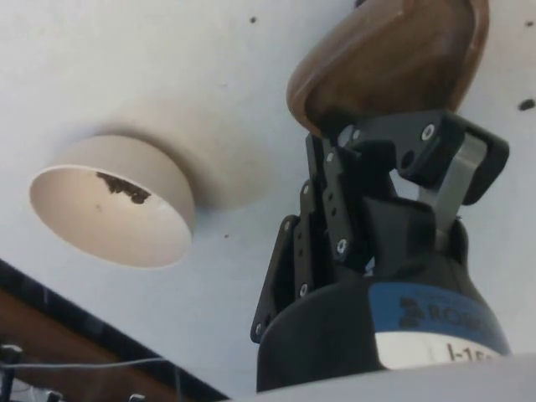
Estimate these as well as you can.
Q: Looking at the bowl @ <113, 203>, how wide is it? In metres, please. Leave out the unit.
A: 0.11
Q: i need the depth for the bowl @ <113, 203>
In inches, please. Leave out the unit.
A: 16
